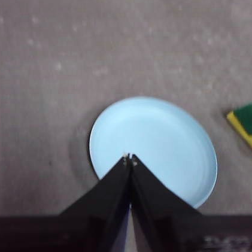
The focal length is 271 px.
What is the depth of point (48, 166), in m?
0.380
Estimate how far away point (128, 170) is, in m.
0.112
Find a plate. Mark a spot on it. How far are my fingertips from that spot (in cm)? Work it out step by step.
Where the fingertips would meet: at (129, 163), depth ≈ 13.3 cm
Plate: at (153, 149), depth ≈ 43.5 cm
Ahead = object depth - fingertip depth = 43.5 - 13.3 = 30.2 cm
Right of the fingertips ≈ 3.8 cm
Down from the fingertips ≈ 3.9 cm
Total distance = √(ahead² + right² + down²) = √(30.2² + 3.8² + 3.9²) = 30.7 cm
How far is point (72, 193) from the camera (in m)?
0.366
